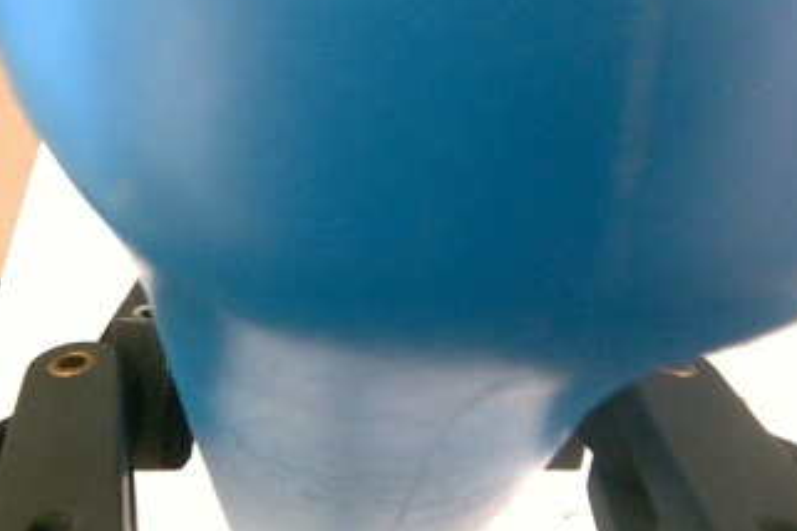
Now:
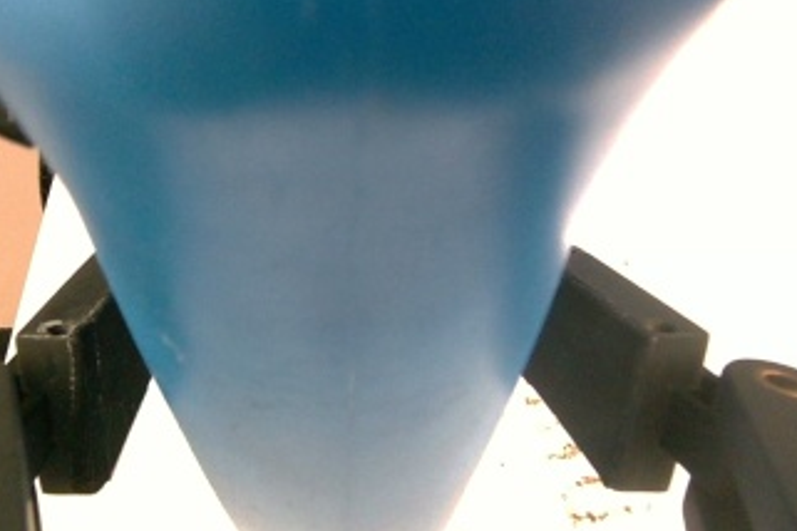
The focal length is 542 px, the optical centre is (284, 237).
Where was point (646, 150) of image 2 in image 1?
hidden
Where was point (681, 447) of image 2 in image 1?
on the gripper
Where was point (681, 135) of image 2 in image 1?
hidden
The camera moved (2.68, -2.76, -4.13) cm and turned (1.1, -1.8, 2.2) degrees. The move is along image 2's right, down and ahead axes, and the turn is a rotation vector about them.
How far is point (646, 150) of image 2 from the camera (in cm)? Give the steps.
Same point in image 1: hidden, so can't triangulate
Depth by eye ≈ 29.8 cm
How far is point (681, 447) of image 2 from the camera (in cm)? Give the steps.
Same point in image 1: it moves with the camera, so can't triangulate
Depth by eye ≈ 6.9 cm
